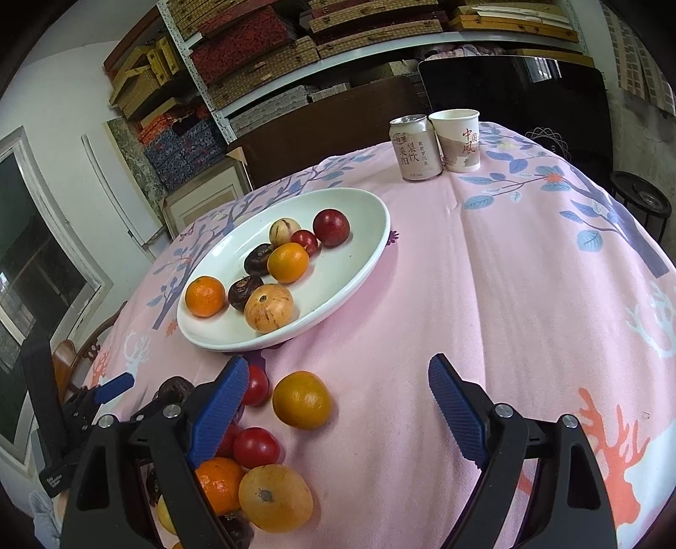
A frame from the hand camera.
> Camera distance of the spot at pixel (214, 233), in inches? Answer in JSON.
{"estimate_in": 18.8}
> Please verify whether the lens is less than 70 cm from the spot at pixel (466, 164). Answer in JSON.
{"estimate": true}
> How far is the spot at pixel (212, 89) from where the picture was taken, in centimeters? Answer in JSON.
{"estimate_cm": 83.0}
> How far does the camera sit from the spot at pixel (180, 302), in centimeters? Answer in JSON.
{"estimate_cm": 26.3}
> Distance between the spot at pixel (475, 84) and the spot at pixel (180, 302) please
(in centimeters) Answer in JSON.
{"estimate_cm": 111.8}
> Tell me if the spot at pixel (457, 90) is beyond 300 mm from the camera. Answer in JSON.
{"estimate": true}
